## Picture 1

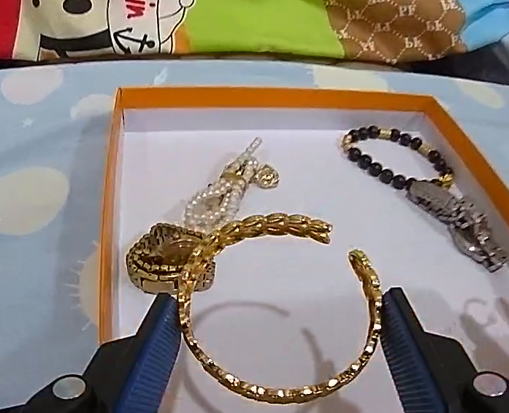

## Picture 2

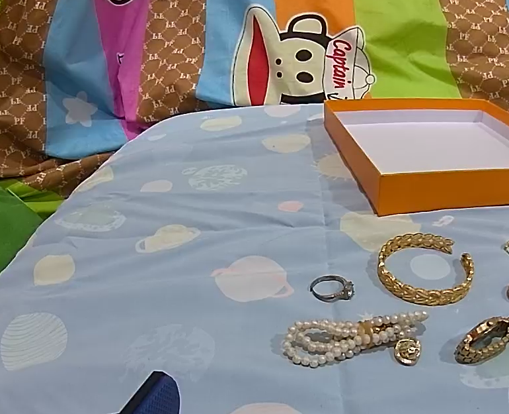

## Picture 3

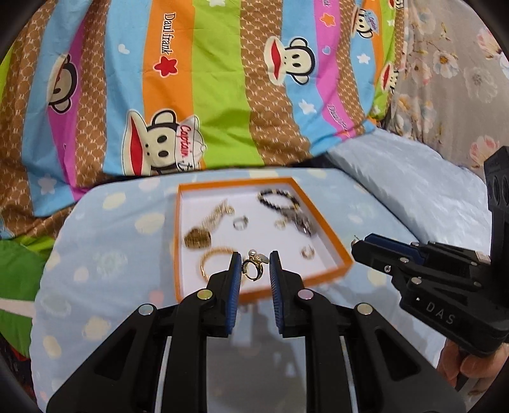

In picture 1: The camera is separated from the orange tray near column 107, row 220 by 17.8 centimetres.
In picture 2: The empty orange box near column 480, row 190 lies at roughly 26.4 centimetres from the camera.
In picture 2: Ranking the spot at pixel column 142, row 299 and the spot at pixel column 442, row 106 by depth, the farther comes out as the spot at pixel column 442, row 106.
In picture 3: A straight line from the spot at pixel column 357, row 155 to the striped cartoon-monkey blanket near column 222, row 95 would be 40.3 centimetres long.
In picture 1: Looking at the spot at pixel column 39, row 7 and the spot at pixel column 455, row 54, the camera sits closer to the spot at pixel column 39, row 7.
